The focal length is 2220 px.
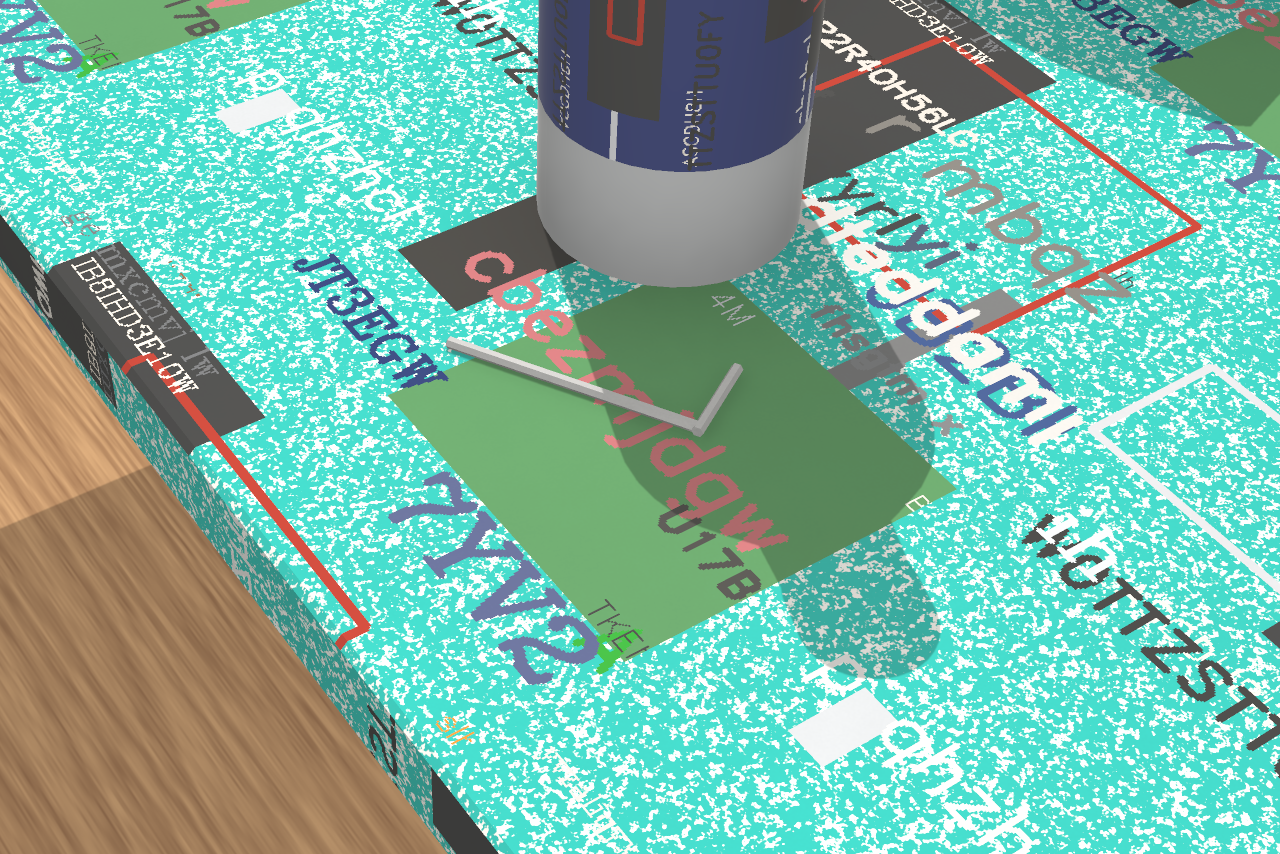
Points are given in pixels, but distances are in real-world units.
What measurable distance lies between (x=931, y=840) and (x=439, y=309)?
0.678 ft

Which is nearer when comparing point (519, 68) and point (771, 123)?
point (771, 123)

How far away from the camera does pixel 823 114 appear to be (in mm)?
672

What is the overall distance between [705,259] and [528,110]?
0.308 feet

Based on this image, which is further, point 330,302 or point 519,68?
point 519,68

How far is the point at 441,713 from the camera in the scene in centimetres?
50.2

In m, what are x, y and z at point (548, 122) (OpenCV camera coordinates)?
(-0.025, -0.082, 0.600)

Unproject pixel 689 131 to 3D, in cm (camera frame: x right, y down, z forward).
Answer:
(1.3, -7.7, 57.4)

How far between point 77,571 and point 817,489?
958mm

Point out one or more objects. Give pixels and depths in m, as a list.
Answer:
- hex key (604,393): 0.575 m

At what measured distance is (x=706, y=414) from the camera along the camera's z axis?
0.571 metres

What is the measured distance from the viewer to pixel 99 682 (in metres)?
1.358

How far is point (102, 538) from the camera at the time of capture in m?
1.444

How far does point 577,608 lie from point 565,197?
0.134 meters

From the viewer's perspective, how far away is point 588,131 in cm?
58.4

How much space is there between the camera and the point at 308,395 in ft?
1.884

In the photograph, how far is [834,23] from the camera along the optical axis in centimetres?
70.8

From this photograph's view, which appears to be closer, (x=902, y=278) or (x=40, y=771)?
(x=902, y=278)
